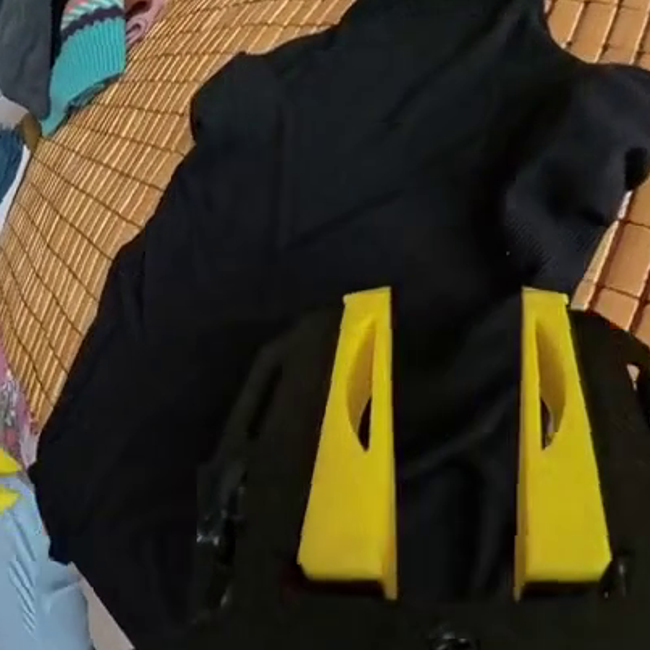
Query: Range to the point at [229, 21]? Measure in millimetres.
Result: 408 millimetres.
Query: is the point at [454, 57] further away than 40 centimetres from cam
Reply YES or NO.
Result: NO.
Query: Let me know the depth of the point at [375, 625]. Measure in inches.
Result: 1.9 inches.
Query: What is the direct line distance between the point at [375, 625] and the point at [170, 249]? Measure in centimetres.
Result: 29.5 centimetres.
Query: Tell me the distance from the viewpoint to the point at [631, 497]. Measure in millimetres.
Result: 57 millimetres.
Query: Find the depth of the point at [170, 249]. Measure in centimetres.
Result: 30.8 centimetres.
